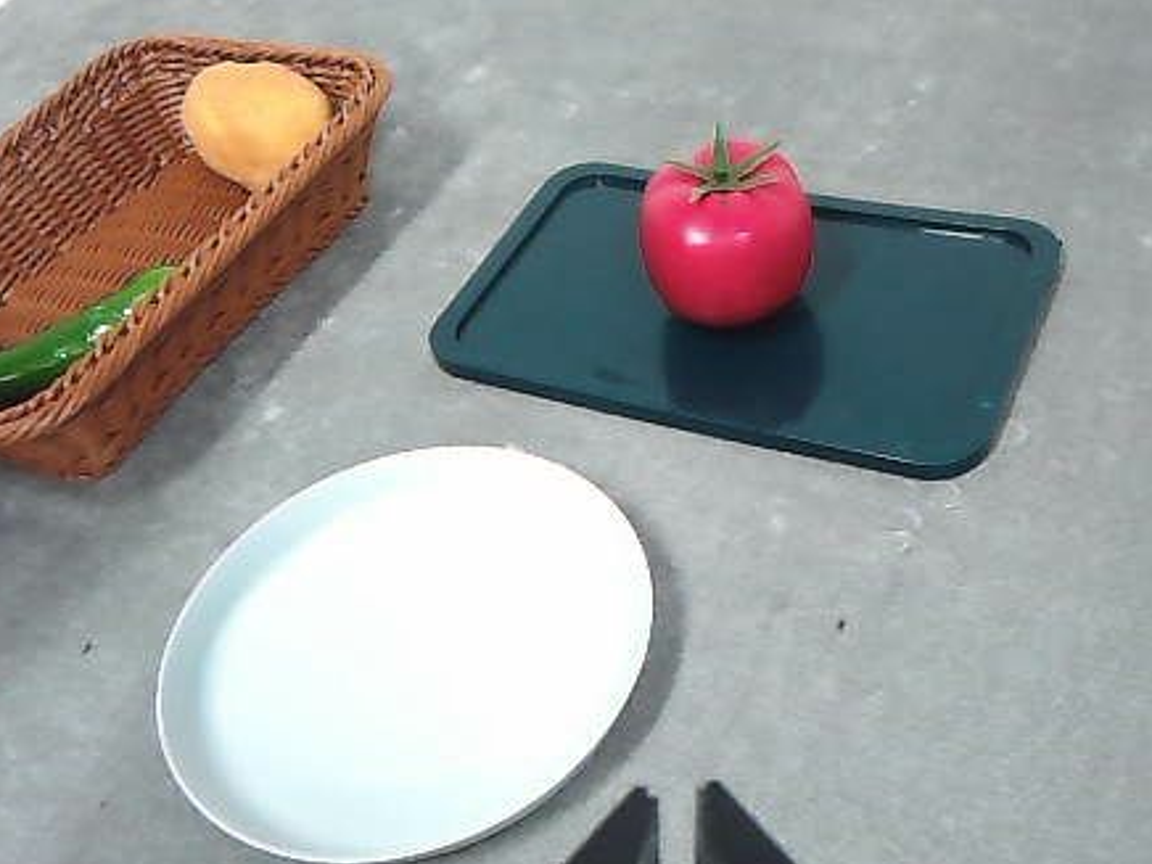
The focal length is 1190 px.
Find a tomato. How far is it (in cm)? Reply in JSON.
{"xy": [722, 225], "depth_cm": 49.8}
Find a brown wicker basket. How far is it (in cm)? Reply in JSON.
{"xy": [88, 194], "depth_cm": 65.9}
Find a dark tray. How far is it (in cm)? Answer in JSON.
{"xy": [889, 371], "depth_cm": 51.5}
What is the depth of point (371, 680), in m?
0.446
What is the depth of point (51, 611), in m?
0.496
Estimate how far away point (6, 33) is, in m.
0.861
